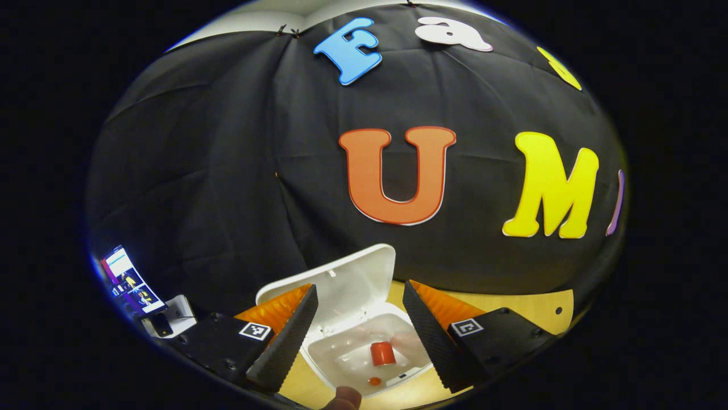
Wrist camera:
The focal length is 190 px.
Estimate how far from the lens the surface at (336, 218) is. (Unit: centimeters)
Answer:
The surface at (336, 218) lies at roughly 59.8 cm from the camera.
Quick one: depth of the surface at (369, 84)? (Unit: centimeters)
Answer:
The range from the camera to the surface at (369, 84) is 40.2 cm.
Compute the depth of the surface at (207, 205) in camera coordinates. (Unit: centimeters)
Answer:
From where the picture was taken, the surface at (207, 205) is about 49.0 cm away.
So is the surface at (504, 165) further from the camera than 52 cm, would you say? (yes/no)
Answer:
No
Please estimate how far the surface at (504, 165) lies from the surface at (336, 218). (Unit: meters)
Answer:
From the surface at (504, 165) to the surface at (336, 218) it is 0.523 m.
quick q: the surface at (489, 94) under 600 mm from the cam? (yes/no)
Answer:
Yes
